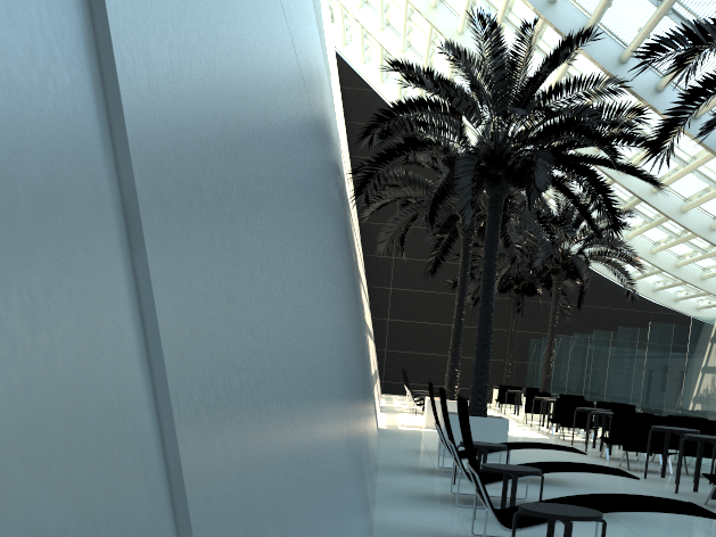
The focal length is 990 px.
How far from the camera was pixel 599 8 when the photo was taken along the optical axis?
20.6 m

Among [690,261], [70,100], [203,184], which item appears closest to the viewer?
[70,100]

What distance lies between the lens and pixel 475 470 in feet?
24.5

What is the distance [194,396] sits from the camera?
148 cm

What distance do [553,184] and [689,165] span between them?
9089 millimetres

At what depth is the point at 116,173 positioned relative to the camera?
4.39ft

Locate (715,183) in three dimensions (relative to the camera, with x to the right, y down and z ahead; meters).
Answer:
(8.71, -2.03, 24.83)

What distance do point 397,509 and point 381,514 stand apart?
450 millimetres

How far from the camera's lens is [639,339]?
76.5 ft

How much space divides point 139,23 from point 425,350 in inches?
1531

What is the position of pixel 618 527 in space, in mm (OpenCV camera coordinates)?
(2483, 2417, 9089)

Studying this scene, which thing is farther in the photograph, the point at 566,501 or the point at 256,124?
the point at 566,501

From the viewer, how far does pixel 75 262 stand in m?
1.08

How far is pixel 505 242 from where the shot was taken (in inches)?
910

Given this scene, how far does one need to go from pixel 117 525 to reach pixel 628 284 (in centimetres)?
2905

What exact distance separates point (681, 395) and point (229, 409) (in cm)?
1896

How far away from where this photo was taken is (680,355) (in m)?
19.9

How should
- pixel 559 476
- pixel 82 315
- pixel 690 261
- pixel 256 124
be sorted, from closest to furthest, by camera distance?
pixel 82 315 → pixel 256 124 → pixel 559 476 → pixel 690 261

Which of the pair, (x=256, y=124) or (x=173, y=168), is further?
(x=256, y=124)

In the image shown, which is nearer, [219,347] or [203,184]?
[219,347]

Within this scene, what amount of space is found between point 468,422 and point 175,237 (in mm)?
5768

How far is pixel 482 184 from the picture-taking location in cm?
1650

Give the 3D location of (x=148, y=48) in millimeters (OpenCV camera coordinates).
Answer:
(-310, -317, 1606)
